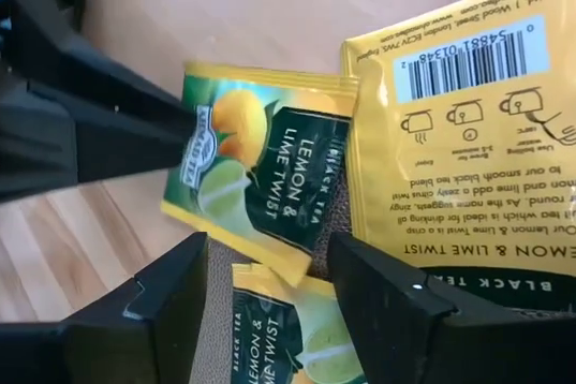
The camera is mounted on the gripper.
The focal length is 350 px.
gripper axis vs the green-and-yellow lemon-lime packet @ <256, 161>: inside 1 centimetre?
Answer:
No
Teleop check — nudging the hand 1 centimetre forward, would it still be short of the green-and-yellow lemon-lime packet @ <256, 161>?
Answer:
Yes
